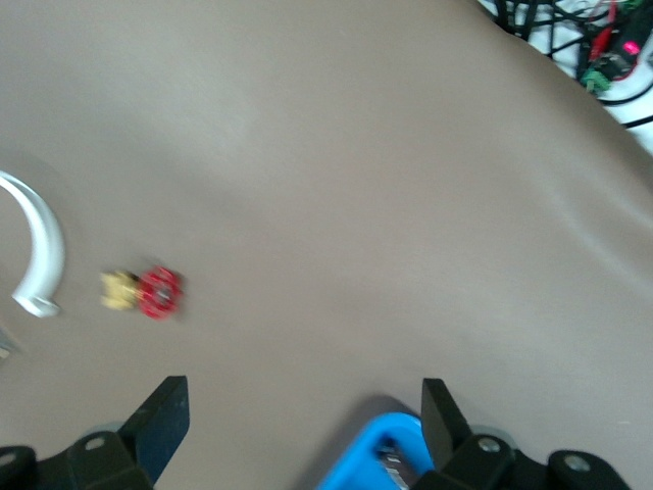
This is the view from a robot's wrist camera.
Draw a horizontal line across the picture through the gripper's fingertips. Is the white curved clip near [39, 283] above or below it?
The white curved clip near [39, 283] appears above the gripper's fingertips in the picture.

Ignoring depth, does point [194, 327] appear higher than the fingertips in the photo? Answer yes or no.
Yes.

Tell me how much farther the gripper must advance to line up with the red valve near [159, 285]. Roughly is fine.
Approximately 227 millimeters.

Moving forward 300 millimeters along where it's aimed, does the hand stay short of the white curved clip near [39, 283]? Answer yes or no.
No.

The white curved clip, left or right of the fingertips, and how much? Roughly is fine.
289 millimeters left.

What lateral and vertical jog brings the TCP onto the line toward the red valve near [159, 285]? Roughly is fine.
Shift it 159 millimeters left and 7 millimeters up.

